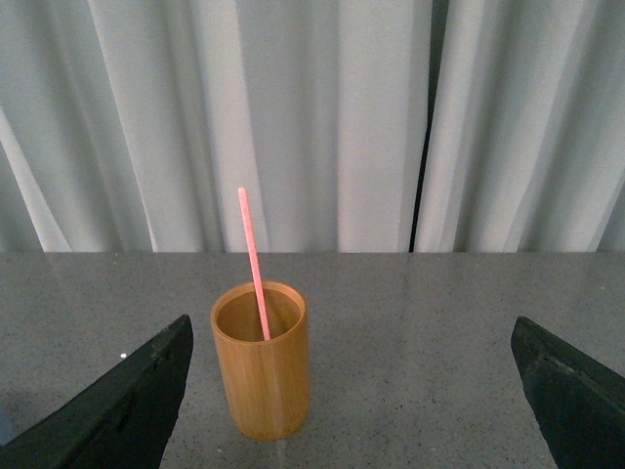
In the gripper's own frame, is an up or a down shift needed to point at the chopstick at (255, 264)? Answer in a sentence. For pointing at the chopstick at (255, 264), the required vertical shift in the gripper's frame is down.
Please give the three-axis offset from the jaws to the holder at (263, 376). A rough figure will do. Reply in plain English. 5 cm to the left, 18 cm down and 14 cm forward in the hand's frame.
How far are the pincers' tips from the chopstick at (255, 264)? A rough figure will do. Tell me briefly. roughly 26 cm
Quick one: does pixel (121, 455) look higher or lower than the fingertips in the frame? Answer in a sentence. In the frame, pixel (121, 455) appears lower than the fingertips.
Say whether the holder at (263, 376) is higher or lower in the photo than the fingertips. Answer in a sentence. In the photo, the holder at (263, 376) appears lower than the fingertips.
